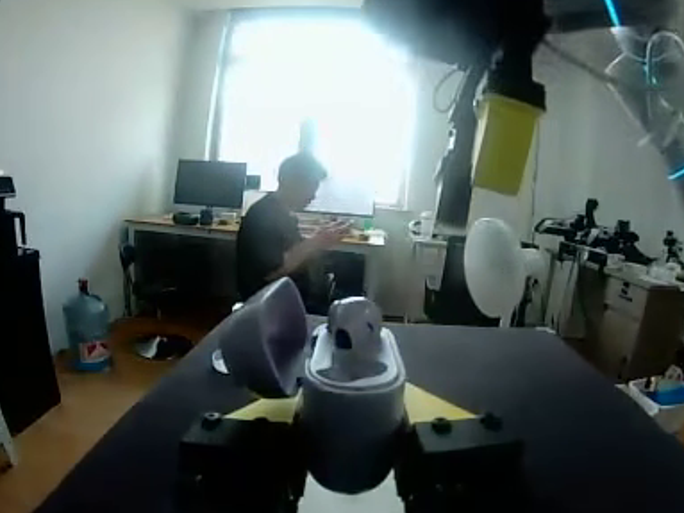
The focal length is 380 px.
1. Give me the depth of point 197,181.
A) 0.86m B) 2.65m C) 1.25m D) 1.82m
B) 2.65m
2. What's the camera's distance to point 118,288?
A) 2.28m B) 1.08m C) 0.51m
A) 2.28m
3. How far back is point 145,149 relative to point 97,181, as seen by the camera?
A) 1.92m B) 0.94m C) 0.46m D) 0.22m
C) 0.46m
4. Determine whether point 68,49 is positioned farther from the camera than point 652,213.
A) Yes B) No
B) No
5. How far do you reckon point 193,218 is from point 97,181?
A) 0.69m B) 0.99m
A) 0.69m
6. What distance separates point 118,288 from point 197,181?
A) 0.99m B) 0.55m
A) 0.99m
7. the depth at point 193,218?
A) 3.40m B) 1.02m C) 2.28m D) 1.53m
C) 2.28m
